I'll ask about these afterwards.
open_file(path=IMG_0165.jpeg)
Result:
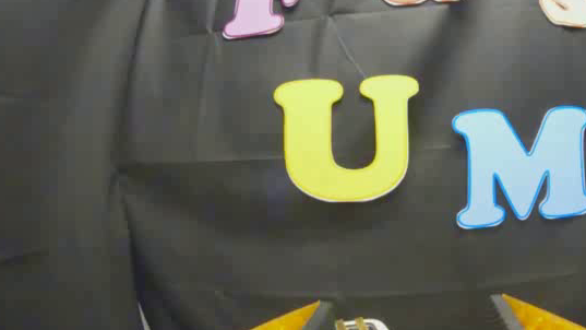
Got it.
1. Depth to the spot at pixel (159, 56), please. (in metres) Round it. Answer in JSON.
{"estimate_m": 1.03}
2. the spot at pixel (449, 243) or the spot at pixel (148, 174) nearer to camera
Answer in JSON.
{"estimate": "spot at pixel (449, 243)"}
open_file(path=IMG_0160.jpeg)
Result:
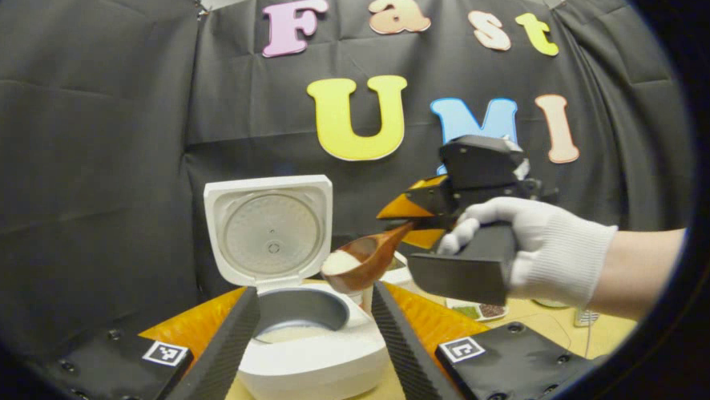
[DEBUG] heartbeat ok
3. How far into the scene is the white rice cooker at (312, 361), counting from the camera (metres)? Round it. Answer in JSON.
{"estimate_m": 0.31}
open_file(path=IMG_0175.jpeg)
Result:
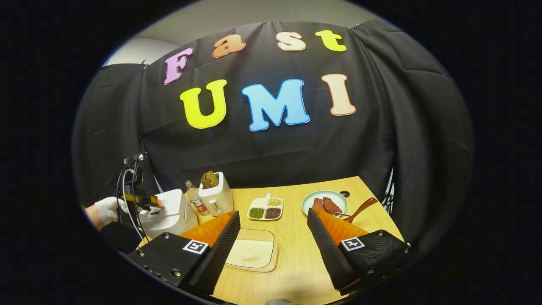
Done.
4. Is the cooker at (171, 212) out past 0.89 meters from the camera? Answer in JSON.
{"estimate": false}
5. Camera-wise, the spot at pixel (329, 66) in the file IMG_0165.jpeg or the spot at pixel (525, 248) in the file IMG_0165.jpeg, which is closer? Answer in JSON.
{"estimate": "spot at pixel (525, 248) in the file IMG_0165.jpeg"}
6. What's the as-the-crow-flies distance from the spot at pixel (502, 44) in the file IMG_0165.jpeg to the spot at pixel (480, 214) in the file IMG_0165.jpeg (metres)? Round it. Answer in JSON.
{"estimate_m": 0.52}
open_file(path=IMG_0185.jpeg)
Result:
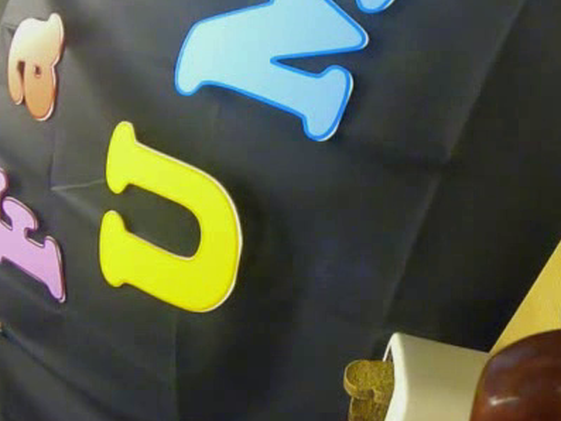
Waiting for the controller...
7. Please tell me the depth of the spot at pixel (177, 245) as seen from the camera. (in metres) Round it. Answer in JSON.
{"estimate_m": 0.81}
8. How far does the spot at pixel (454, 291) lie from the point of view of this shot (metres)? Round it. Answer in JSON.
{"estimate_m": 0.64}
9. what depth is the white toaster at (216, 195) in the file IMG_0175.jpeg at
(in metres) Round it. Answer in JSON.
{"estimate_m": 0.51}
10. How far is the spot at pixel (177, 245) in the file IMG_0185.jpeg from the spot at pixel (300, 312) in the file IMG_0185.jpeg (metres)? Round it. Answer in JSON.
{"estimate_m": 0.26}
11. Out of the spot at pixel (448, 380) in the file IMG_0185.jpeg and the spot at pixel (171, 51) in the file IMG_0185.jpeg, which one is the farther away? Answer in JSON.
{"estimate": "spot at pixel (171, 51) in the file IMG_0185.jpeg"}
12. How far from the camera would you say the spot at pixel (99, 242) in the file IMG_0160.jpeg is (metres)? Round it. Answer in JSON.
{"estimate_m": 0.46}
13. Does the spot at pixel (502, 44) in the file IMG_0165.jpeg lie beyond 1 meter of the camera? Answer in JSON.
{"estimate": false}
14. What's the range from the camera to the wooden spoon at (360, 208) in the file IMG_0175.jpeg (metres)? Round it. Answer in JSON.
{"estimate_m": 0.32}
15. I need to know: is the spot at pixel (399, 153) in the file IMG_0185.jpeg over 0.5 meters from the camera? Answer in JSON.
{"estimate": true}
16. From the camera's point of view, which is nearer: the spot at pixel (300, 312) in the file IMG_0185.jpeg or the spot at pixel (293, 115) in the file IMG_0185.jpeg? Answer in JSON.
{"estimate": "spot at pixel (293, 115) in the file IMG_0185.jpeg"}
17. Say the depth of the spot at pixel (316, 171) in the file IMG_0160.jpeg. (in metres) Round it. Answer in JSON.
{"estimate_m": 0.91}
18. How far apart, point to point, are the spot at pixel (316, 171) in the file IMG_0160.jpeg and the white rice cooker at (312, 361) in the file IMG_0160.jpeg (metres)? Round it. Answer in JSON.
{"estimate_m": 0.72}
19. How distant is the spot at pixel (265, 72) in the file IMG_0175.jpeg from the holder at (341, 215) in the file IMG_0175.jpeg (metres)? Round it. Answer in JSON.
{"estimate_m": 0.88}
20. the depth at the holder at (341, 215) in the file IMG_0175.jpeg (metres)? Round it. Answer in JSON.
{"estimate_m": 0.43}
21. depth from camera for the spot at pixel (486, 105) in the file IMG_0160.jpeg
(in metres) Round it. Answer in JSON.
{"estimate_m": 0.85}
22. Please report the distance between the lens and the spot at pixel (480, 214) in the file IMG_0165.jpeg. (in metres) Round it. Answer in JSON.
{"estimate_m": 0.75}
